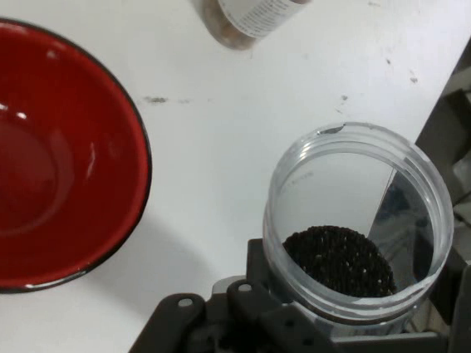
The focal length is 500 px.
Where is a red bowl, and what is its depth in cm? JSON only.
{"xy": [52, 158], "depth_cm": 33.3}
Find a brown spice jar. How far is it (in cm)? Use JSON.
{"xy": [244, 21], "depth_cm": 41.4}
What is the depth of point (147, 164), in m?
0.32
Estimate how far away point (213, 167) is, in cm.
41.8
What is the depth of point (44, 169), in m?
0.33
